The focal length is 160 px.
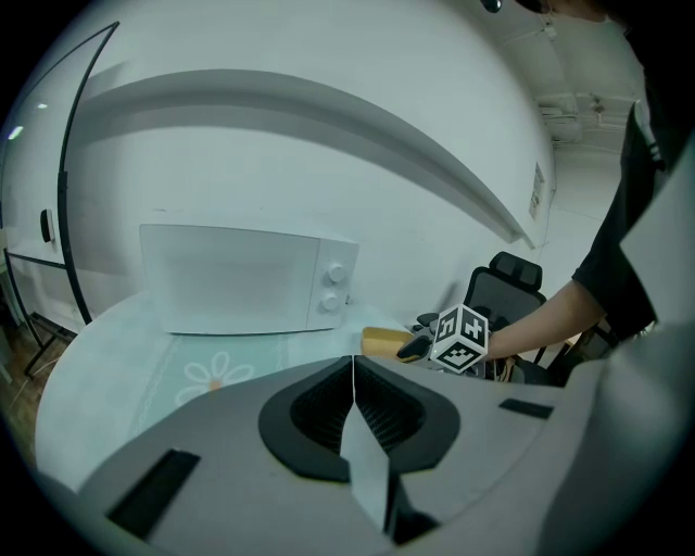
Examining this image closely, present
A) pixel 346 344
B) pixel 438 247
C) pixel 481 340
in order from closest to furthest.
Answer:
pixel 481 340 → pixel 346 344 → pixel 438 247

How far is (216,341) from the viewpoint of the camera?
11.80 inches

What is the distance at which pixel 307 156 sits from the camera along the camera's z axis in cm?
54.1

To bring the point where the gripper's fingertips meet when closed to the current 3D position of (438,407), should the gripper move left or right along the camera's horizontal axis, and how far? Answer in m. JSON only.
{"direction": "right", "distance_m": 0.024}

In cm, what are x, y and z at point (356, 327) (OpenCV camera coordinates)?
(2.4, 15.9, 50.0)

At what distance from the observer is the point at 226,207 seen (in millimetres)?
514

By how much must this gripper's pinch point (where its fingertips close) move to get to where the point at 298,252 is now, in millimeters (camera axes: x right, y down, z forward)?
(-109, -102, 205)

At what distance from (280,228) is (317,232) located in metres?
0.083

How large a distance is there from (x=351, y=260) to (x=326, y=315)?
15.6 cm

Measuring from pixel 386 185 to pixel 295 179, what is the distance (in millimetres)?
398

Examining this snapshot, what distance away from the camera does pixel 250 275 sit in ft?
0.950

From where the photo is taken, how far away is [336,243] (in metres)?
0.344

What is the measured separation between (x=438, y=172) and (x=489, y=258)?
1032mm

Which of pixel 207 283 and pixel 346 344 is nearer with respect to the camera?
pixel 207 283

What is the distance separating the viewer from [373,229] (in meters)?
0.757

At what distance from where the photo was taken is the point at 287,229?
31.9 cm

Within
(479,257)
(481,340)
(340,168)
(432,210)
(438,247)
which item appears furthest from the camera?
(479,257)

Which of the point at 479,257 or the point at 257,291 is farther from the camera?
the point at 479,257

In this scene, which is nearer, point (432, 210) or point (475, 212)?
point (432, 210)

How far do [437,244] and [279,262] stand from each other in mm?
944

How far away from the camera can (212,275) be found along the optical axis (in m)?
0.254

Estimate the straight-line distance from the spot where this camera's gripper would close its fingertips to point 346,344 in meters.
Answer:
0.333

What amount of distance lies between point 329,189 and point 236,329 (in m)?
0.592

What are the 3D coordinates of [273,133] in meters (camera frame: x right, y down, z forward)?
(-0.282, -0.536, 0.461)

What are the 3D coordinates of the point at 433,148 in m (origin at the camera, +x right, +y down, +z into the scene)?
(0.378, -0.575, 0.572)

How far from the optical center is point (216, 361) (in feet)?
0.846

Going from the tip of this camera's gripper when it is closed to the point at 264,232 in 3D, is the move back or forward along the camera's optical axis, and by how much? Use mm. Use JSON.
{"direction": "forward", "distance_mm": 161}
